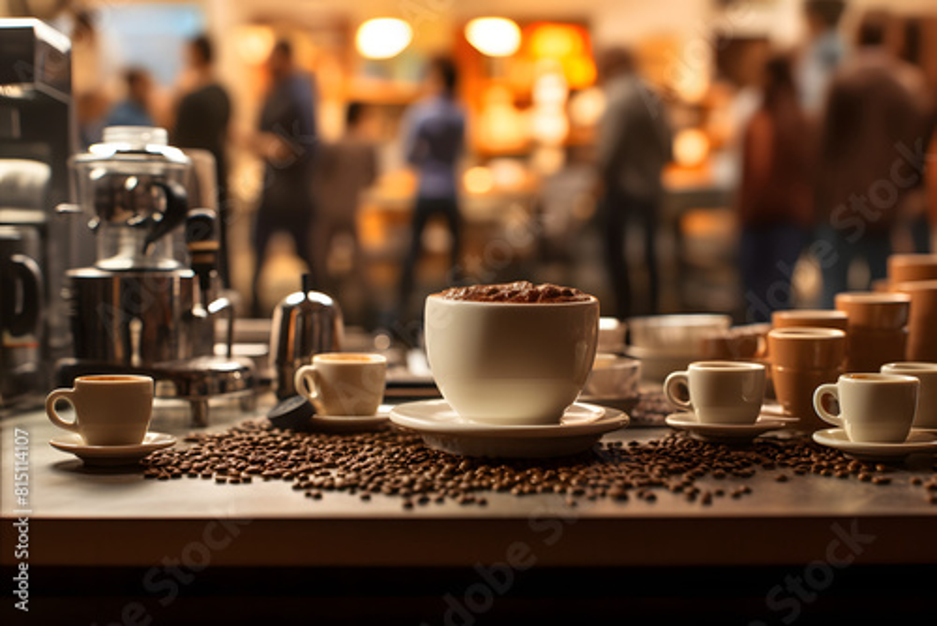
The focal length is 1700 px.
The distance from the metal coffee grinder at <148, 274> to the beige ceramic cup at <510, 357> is 0.43 m.
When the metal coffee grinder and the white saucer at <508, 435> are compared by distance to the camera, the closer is the white saucer.
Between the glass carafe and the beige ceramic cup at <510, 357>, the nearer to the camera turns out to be the beige ceramic cup.
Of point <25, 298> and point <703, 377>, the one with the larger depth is point <25, 298>.
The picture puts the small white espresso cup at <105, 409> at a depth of 1.28 m.
